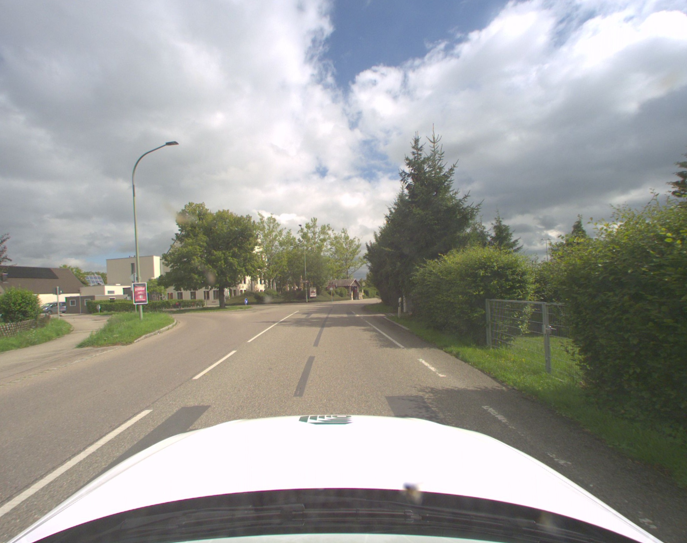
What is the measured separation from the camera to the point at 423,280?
1258 cm

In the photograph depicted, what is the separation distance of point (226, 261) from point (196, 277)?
10.4ft

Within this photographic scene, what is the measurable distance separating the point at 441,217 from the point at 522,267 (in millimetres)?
6542

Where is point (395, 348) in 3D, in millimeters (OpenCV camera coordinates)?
(1315, 1972, 8341)

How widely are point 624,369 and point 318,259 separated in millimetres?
44372

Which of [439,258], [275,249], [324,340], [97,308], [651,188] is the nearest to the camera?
[651,188]

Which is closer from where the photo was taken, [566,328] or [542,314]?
[566,328]

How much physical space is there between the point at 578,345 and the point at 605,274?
118cm

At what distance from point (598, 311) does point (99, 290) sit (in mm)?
69969

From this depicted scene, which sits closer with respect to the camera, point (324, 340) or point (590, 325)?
point (590, 325)

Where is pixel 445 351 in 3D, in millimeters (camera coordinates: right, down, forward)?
(2440, 1923, 7823)

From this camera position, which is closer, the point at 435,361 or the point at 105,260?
the point at 435,361

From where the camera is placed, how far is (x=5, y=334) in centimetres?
1234

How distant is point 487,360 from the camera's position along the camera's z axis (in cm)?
682

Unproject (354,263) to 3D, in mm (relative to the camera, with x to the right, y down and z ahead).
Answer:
(1943, -1556, 68482)

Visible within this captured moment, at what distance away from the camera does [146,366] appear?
261 inches

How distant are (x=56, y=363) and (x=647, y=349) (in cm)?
1083

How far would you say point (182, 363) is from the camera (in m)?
6.86

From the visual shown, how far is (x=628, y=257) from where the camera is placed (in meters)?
3.72

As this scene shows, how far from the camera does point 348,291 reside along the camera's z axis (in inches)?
2250

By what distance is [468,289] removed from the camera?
8.83 meters

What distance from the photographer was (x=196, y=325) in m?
15.3

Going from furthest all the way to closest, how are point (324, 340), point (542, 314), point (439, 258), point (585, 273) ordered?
point (439, 258) → point (324, 340) → point (542, 314) → point (585, 273)
